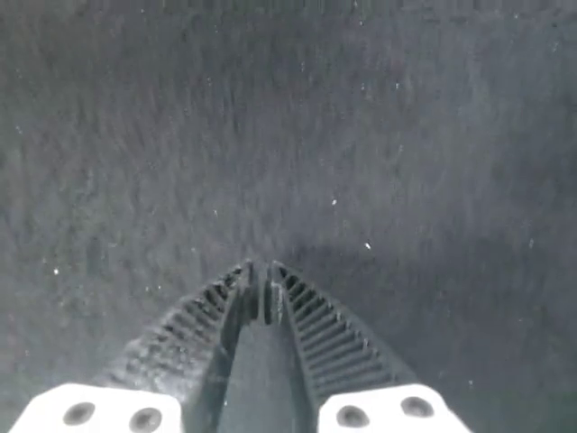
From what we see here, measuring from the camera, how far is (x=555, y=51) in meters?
0.140

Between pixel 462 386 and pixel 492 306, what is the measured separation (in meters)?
0.029

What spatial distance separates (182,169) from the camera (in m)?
0.146

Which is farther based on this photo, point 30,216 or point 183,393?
point 30,216

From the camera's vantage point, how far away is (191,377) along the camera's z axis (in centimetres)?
8.5

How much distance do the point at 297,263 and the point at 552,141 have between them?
98mm

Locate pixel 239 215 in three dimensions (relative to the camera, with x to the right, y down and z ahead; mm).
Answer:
(-16, 2, 146)

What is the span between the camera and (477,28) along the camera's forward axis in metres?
0.143

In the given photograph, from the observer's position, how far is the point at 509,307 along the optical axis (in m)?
0.144

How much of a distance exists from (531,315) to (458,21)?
105mm

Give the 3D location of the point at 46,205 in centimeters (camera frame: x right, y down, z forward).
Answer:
(-8.4, -0.2, 14.5)

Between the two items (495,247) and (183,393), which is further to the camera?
(495,247)

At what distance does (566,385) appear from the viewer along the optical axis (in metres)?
0.142

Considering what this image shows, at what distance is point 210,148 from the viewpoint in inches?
5.78

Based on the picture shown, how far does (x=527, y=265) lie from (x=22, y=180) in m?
0.180

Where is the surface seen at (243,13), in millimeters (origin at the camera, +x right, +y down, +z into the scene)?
(-14, -69, 145)

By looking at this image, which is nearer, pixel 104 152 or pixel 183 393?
pixel 183 393

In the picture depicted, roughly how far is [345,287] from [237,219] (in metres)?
0.044

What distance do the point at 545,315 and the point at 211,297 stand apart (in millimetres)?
116

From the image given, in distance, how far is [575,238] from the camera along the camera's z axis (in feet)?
0.464

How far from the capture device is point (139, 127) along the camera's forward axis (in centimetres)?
14.5
